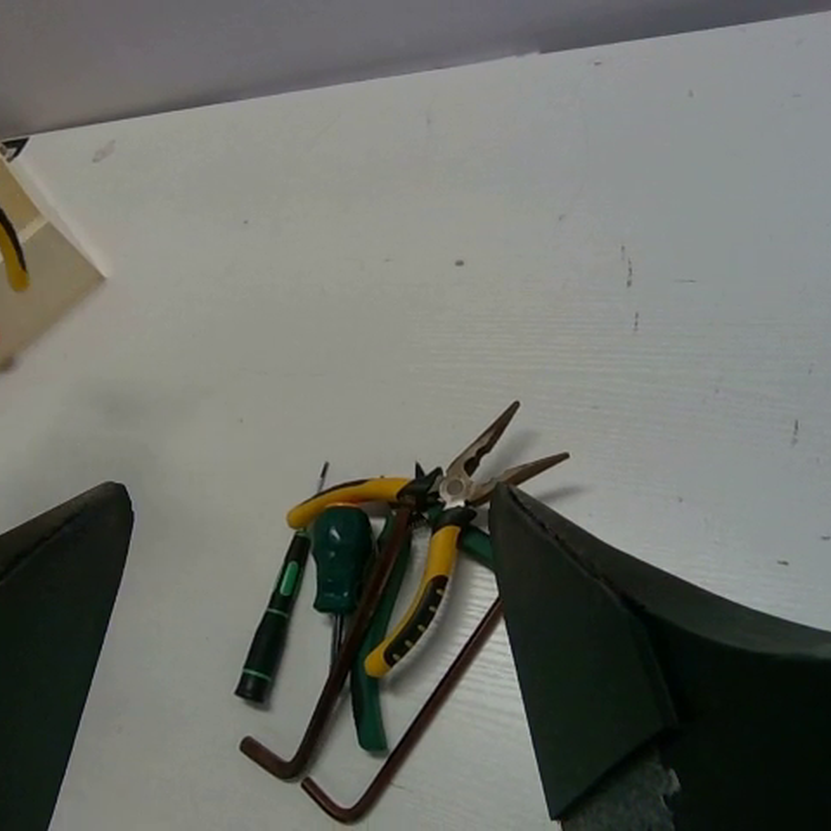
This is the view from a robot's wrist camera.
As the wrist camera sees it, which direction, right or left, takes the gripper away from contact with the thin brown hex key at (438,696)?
Left
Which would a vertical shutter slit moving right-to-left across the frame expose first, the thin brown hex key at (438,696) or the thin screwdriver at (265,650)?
The thin brown hex key
